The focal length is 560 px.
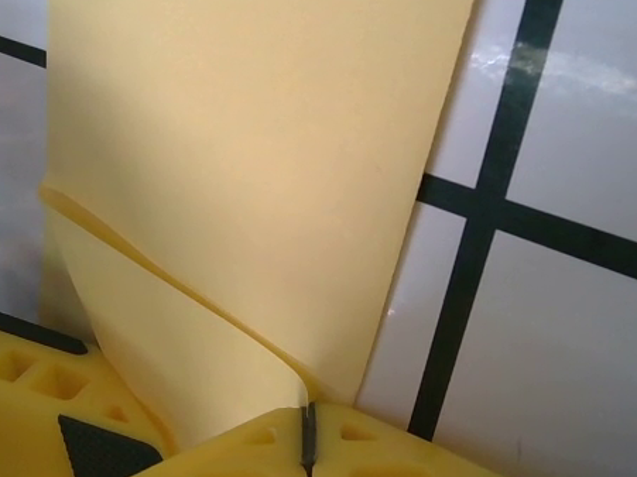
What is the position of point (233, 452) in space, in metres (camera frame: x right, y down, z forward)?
(-0.011, 0.029, 0.075)

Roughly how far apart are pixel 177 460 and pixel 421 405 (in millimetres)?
36

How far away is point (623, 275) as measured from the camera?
63 mm

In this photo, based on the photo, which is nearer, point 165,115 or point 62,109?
point 165,115

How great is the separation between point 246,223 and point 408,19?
44 mm

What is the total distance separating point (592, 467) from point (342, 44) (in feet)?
0.21

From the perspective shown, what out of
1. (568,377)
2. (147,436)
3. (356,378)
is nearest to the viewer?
(568,377)

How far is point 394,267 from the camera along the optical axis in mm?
80

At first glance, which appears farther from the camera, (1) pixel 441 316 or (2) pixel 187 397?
(2) pixel 187 397

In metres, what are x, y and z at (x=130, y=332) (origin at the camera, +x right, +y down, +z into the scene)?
(-0.043, 0.021, 0.126)

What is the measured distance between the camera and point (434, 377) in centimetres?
8.1

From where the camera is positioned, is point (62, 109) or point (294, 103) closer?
point (294, 103)

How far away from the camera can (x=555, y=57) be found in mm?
62

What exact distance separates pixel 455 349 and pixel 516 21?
0.139 ft

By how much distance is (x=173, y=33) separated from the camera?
97mm

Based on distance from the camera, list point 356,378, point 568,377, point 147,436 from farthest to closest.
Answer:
point 147,436 → point 356,378 → point 568,377

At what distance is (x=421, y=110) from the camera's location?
72mm

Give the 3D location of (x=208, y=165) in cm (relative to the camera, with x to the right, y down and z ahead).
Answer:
(-2.0, -1.3, 9.9)

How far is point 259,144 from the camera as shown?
91 mm

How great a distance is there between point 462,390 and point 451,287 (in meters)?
0.01

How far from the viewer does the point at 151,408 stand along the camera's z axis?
0.401 feet

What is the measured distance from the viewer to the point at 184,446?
0.391 feet
